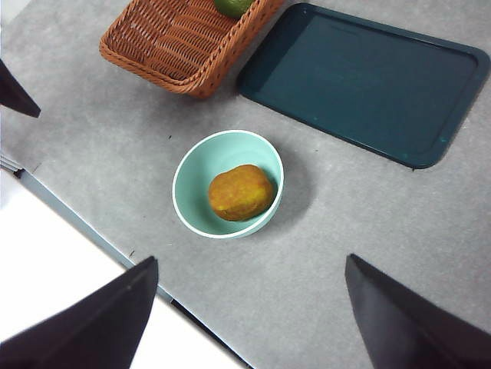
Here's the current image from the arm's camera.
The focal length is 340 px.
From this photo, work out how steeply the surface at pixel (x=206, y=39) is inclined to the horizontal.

2°

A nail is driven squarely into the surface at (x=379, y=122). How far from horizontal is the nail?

89°

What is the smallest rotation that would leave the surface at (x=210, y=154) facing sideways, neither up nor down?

25°

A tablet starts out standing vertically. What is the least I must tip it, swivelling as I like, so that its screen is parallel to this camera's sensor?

62°

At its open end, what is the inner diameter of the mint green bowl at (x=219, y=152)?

4.4in

